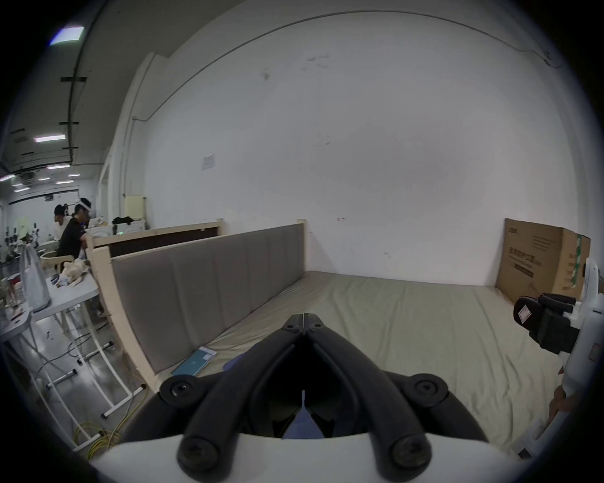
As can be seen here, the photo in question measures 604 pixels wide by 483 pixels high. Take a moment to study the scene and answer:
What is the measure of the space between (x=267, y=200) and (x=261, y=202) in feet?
0.19

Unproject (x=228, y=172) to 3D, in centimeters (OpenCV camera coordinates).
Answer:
(-69.6, -66.1, 152.7)

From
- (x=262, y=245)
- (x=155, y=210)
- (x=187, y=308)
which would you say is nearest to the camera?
(x=187, y=308)

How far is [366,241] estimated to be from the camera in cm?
116.2

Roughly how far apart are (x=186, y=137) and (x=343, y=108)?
1.97m

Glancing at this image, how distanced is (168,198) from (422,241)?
296.0cm

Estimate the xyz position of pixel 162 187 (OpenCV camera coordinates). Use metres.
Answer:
(-2.136, -0.845, 2.110)

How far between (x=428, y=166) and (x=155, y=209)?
11.533 feet

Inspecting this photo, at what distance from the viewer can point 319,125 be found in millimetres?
1133

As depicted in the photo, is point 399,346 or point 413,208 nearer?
point 399,346

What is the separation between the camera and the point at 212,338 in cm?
53.2

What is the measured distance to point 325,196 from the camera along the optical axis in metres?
1.22

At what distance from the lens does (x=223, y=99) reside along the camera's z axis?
142.7 centimetres

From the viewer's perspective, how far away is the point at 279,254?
0.95 meters

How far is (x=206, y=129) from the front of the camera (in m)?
1.57

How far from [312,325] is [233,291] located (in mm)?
630

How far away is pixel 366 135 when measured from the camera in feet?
3.36

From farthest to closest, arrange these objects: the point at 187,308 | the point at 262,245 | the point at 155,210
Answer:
1. the point at 155,210
2. the point at 262,245
3. the point at 187,308

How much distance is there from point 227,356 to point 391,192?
121.1cm

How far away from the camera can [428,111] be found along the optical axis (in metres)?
0.80

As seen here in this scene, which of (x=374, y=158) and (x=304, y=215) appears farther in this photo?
(x=304, y=215)

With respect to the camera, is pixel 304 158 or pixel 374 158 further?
pixel 304 158

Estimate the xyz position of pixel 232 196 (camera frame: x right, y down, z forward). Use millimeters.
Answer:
(-643, -428, 1548)
